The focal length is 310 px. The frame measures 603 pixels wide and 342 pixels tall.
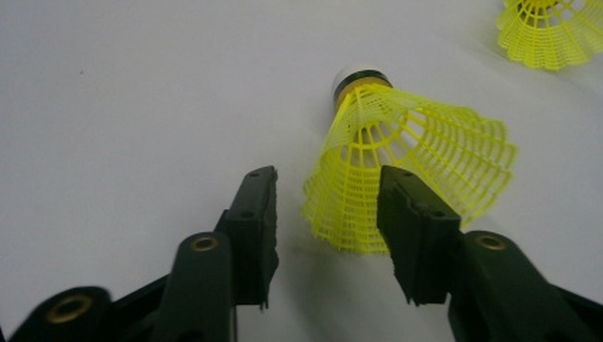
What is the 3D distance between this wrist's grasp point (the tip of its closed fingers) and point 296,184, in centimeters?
2.3

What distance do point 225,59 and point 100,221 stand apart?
101mm

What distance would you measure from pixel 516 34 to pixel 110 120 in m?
0.235

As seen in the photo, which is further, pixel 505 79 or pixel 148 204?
pixel 505 79

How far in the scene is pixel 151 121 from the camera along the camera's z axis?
5.61 inches

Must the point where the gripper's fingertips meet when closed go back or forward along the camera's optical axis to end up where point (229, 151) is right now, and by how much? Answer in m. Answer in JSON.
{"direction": "forward", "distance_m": 0.025}

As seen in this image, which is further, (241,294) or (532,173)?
(532,173)

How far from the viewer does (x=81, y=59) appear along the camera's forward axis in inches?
6.25

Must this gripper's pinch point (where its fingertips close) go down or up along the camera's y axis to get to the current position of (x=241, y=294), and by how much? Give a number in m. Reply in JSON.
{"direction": "down", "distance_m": 0.021}

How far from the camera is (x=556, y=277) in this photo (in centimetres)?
12.1

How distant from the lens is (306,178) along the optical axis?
0.133 metres

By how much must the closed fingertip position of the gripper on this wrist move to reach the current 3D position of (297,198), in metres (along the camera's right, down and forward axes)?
(-0.010, 0.005, 0.017)

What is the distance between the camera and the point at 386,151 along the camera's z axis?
12.0 centimetres

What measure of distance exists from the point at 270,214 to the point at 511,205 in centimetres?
11.5

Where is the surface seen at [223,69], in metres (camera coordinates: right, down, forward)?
(-0.041, -0.054, 0.164)

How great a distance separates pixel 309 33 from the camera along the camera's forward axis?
18.5 centimetres

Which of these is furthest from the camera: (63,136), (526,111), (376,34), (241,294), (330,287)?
(376,34)

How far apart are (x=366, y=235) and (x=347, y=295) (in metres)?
0.024

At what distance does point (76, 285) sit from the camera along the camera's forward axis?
0.105 m

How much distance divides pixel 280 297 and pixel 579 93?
0.669 ft

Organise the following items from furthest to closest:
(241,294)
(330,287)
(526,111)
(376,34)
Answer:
1. (376,34)
2. (526,111)
3. (330,287)
4. (241,294)

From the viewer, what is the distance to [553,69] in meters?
0.182

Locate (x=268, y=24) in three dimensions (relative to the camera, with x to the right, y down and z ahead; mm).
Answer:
(-20, -88, 186)

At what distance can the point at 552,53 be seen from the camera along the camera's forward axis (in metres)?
0.184

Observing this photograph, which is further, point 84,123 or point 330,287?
point 84,123

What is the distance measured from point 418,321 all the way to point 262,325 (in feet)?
0.181

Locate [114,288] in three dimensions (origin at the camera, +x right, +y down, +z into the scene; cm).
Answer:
(-6.4, 4.0, 10.5)
